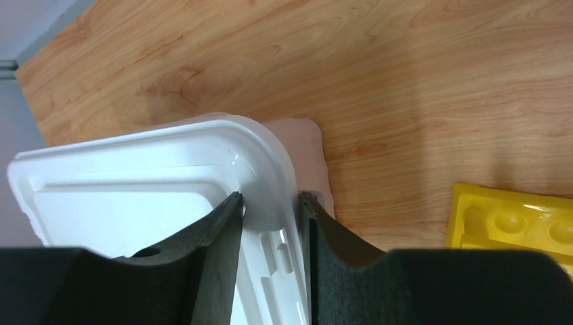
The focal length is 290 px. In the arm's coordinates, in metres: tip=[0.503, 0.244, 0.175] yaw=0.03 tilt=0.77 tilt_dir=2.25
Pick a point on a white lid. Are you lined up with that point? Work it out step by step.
White lid: at (112, 192)
Spot straight below the gripper: (272, 199)
Gap right in the picture ≈ -0.113 m
Gap up in the picture ≈ -0.014 m, after correcting for the viewing angle (in raw pixels, the point is above the landing spot)
Picture right, in the arm's axes = (cos(yaw), sin(yaw)) = (cos(0.03), sin(0.03)) = (1.000, 0.030)
Picture up, in the arm's axes = (-sin(yaw), cos(yaw)) = (-0.030, 1.000)
Move = gap right × picture right + gap up × picture up = -0.113 × (1.000, 0.030) + (-0.014) × (-0.030, 1.000) = (-0.113, -0.017) m
Target = tip + move = (0.503, 0.244) + (-0.113, -0.017) = (0.390, 0.227) m
Length of the move = √((-0.113)² + (-0.017)²) = 0.114 m
Lined up (within 0.02 m)? 0.114 ≥ 0.02, so no
